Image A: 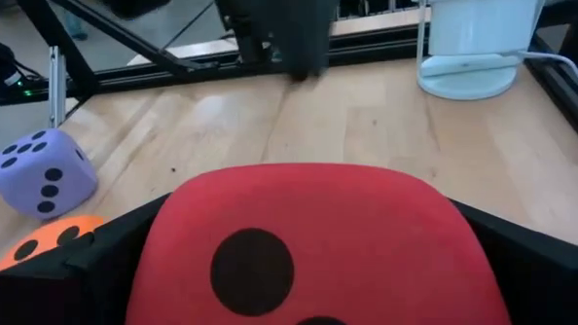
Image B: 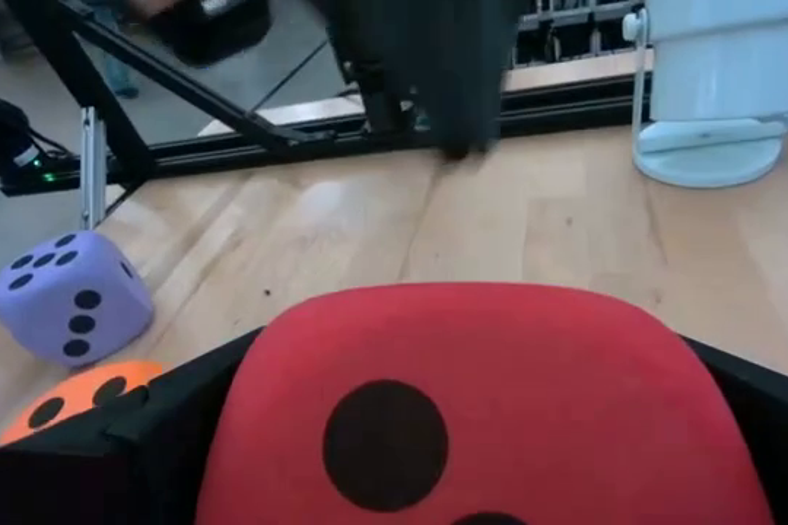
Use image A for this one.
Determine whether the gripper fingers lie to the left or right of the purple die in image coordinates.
right
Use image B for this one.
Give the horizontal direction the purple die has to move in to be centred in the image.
right
